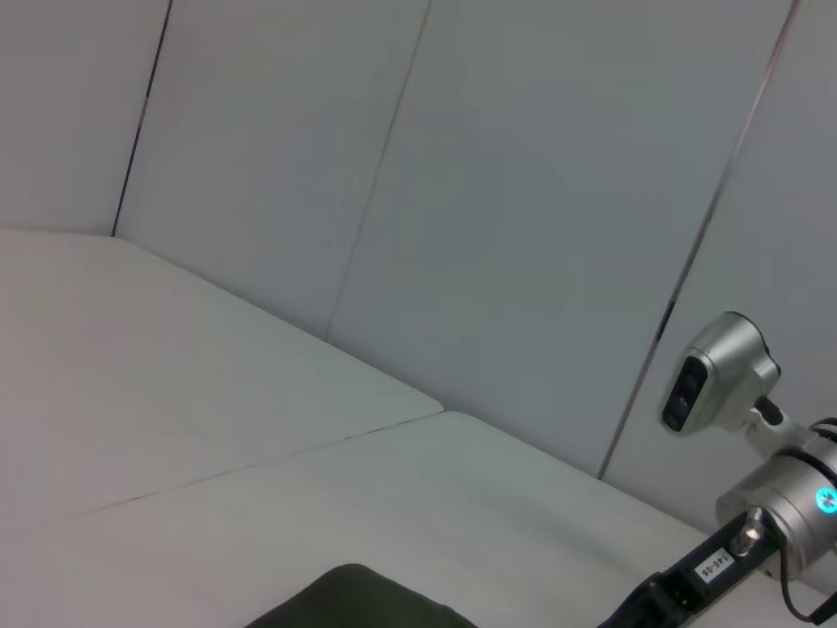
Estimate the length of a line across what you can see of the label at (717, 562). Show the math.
Real size ~ 2.2 cm
Edge pixels: (700, 576), (729, 553)
Size in pixels = sqrt((729 - 700)**2 + (576 - 553)**2) = 37 px
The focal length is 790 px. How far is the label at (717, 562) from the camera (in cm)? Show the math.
Distance = focal length * real size / size in pixels = 790 * 2.2 / 37 = 47.0 cm
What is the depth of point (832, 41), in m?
0.732
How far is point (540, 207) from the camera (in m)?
0.866
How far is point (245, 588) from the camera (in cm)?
45.5
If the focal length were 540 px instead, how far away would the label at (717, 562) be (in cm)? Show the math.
Distance = focal length * real size / size in pixels = 540 * 2.2 / 37 = 32.1 cm
